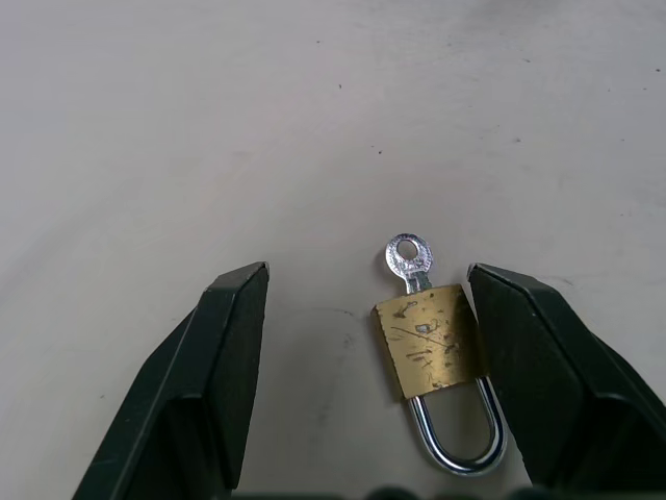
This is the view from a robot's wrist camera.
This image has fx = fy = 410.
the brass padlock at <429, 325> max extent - 5.8 cm.
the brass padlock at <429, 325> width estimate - 2.2 cm.
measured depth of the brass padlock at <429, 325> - 9.7 cm.
